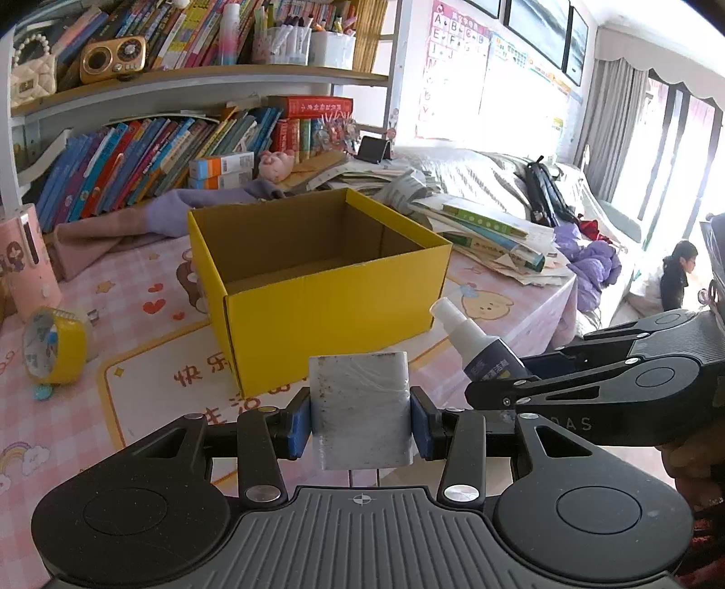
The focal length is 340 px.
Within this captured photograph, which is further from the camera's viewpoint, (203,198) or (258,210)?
(203,198)

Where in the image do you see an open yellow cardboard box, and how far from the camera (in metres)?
[326, 290], 0.286 metres

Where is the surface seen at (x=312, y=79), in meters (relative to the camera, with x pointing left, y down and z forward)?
(0.138, -0.619, 0.733)

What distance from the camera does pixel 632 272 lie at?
76.98 inches

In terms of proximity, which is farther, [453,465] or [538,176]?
[538,176]

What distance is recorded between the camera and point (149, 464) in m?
0.06

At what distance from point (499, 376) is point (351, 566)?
0.577 feet

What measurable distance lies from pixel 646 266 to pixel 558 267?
7.899ft

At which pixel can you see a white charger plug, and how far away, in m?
(361, 408), 0.131 m

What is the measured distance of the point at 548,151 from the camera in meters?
2.30

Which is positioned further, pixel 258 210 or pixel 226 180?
pixel 226 180

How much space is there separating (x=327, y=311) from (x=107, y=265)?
46.4cm

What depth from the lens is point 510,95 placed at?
159.1 cm

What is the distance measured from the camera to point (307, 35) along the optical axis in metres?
0.56

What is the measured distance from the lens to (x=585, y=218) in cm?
206.0

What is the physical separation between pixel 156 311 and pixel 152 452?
1.284ft

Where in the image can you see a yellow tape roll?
[55,345]

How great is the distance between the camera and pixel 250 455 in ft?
0.24

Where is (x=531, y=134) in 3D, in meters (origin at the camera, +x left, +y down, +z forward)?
(-1.197, -1.279, 1.969)

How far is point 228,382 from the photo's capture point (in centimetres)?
31.9
